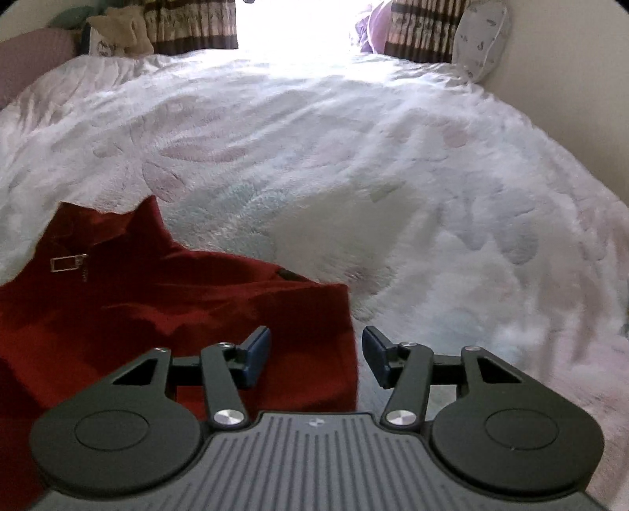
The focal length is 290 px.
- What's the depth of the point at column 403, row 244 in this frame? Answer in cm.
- about 25.2 cm
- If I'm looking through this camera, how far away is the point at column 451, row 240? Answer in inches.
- about 10.3 in
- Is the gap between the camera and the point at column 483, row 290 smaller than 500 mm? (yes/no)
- yes
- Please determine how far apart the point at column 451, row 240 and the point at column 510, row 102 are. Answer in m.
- about 1.767 m
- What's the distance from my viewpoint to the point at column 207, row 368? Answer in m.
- about 0.077 m
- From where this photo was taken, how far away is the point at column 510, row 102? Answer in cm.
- about 129.6 cm
